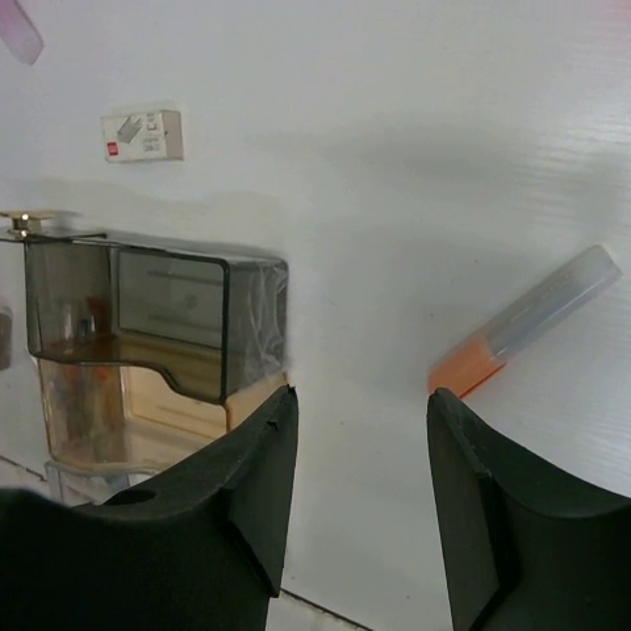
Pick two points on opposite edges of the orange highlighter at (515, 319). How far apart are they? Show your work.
True size ≈ 2.3 cm
Opposite edges: (506, 306), (532, 341)
Size in the image = √((532 - 506)² + (341 - 306)²) = 44 px
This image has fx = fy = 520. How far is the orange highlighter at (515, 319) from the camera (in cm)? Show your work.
Depth = focal length · true size / size in the image = 520 · 2.3 / 44 = 27.2 cm
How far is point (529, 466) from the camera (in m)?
0.088
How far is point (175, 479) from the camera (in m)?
0.082
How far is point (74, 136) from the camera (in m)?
0.372
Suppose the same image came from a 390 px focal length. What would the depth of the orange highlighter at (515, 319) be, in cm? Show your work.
Depth = focal length · true size / size in the image = 390 · 2.3 / 44 = 20.4 cm
